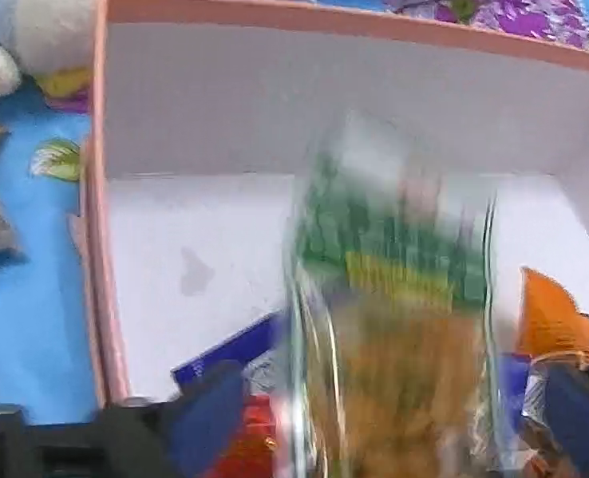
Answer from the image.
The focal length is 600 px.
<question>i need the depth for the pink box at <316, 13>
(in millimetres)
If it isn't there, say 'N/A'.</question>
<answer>254</answer>
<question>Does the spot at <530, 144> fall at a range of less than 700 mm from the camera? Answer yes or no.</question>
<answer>Yes.</answer>
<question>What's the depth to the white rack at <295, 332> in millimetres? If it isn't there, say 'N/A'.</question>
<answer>N/A</answer>
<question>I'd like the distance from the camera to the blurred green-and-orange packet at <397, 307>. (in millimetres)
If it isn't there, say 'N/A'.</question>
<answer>150</answer>
